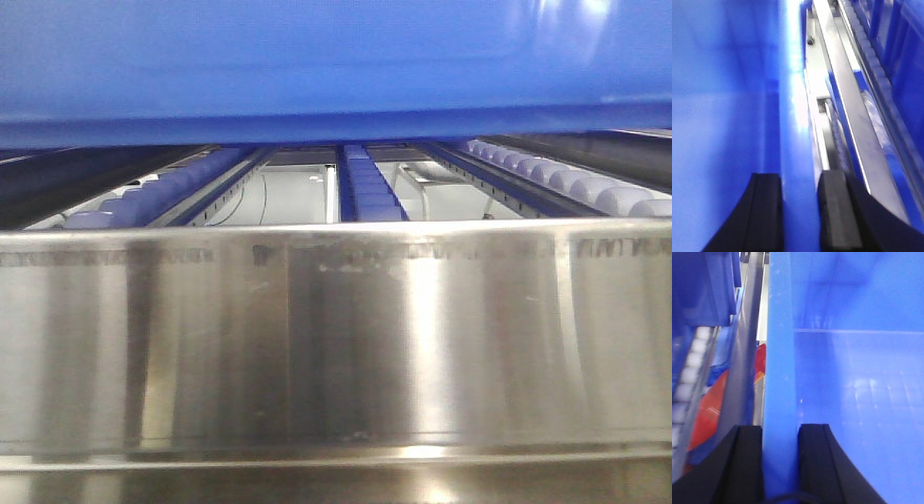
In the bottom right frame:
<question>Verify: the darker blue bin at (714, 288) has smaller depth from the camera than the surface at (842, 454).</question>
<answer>Nope</answer>
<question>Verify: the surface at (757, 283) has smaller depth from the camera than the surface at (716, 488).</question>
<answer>Nope</answer>
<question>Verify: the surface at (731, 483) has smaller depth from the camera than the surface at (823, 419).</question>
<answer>Yep</answer>
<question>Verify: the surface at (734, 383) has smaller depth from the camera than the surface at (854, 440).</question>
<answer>Nope</answer>
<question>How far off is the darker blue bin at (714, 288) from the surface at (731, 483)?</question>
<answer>41.1cm</answer>
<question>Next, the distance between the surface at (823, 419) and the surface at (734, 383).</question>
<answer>15.8cm</answer>
